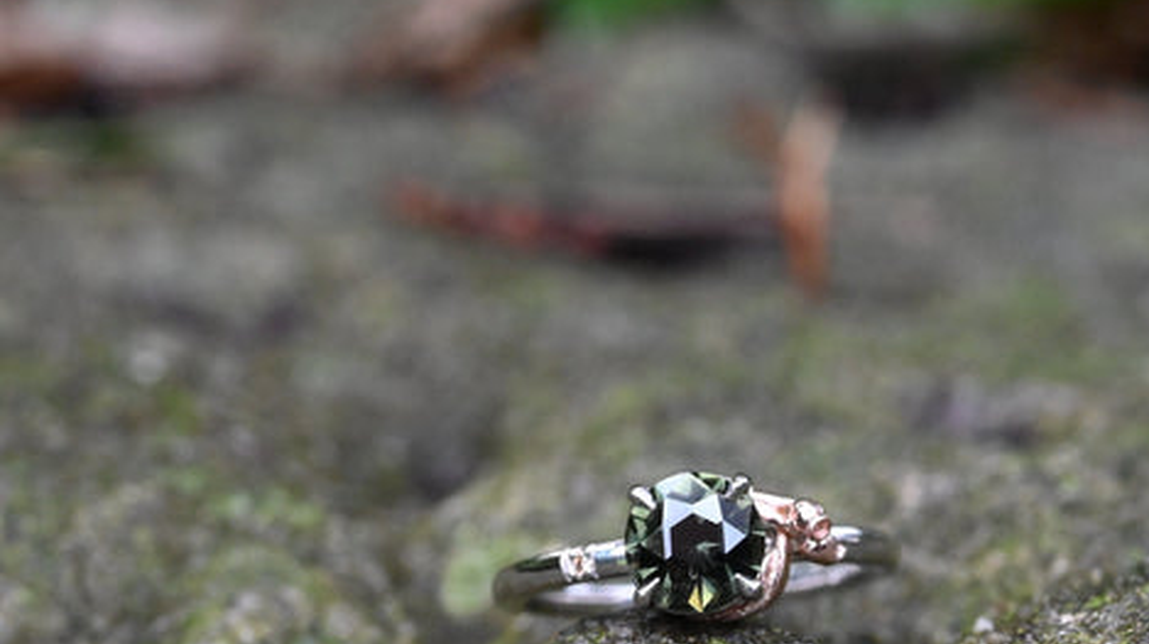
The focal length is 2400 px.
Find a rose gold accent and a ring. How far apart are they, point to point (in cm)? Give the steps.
Rose gold accent: pixel (765, 576), depth ≈ 12.0 cm
Ring: pixel (699, 554), depth ≈ 11.7 cm
Gap across the image ≈ 0.4 cm
Depth gap = 12.0 − 11.7 = 0.3 cm
Total distance = √(gap across the image² + depth gap²) = √(0.4² + 0.3²) = 0.5 cm
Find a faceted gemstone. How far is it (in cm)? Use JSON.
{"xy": [696, 544], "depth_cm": 11.8}
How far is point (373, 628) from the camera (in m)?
0.13
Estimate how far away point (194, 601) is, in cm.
13.4
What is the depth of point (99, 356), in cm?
15.5
